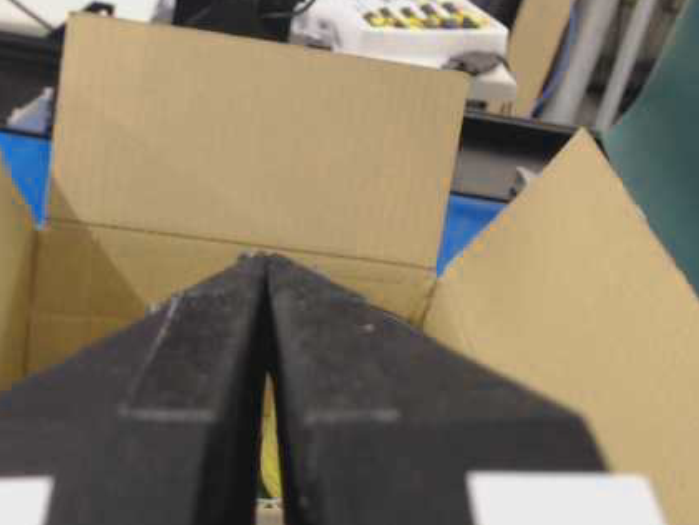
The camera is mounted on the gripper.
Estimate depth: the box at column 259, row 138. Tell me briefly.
Roughly 483mm from the viewpoint.
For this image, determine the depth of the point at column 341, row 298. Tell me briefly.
Close to 132mm.
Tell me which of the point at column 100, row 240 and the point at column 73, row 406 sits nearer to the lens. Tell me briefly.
Looks like the point at column 73, row 406.
